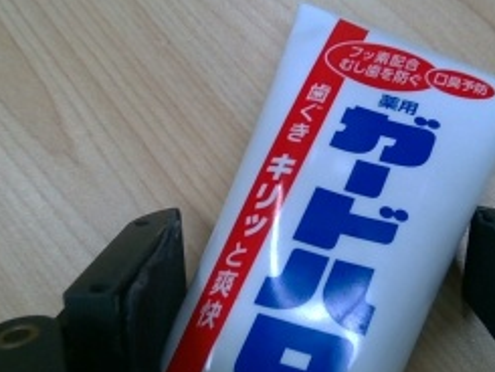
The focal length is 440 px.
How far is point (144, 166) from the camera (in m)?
0.112
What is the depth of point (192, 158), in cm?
11.2
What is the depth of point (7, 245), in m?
0.108
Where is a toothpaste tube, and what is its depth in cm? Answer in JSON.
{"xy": [388, 122], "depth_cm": 9.2}
